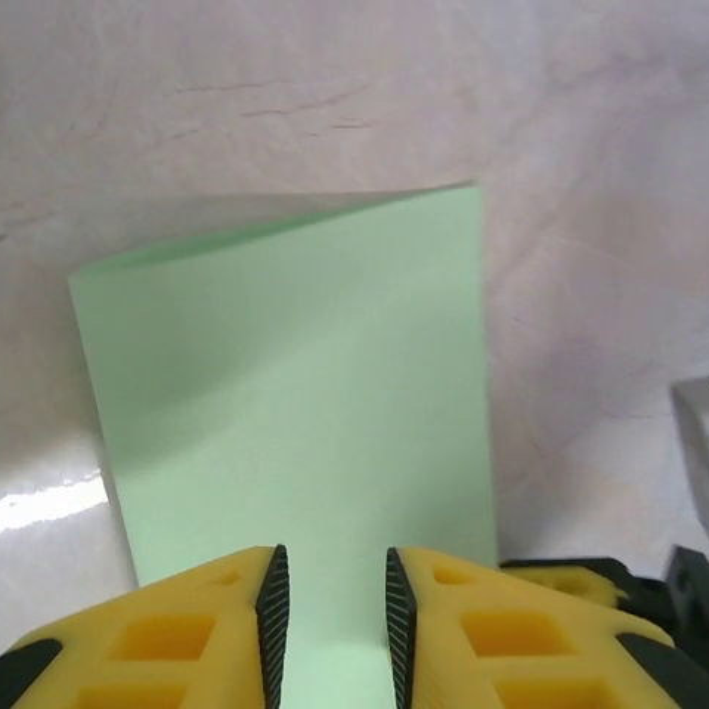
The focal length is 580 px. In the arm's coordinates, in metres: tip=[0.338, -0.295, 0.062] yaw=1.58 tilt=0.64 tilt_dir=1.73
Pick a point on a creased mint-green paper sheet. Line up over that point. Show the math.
Creased mint-green paper sheet: at (288, 370)
Going straight down, the gripper lands at: (215, 462)
Error right in the picture ≈ 0.019 m
Error up in the picture ≈ 0.017 m
Picture right, in the arm's axes = (cos(yaw), sin(yaw)) = (cos(1.58), sin(1.58)) = (-0.009, 1.000)
Picture up, in the arm's axes = (-sin(yaw), cos(yaw)) = (-1.000, -0.009)
Move = error right × picture right + error up × picture up = 0.019 × (-0.009, 1.000) + 0.017 × (-1.000, -0.009) = (-0.017, 0.019) m
New position = tip + move = (0.338, -0.295) + (-0.017, 0.019) = (0.321, -0.276) m
Distance to move = √((-0.017)² + 0.019²) = 0.025 m
Lined up to begin with (within 0.02 m)? 0.025 ≥ 0.02, so no
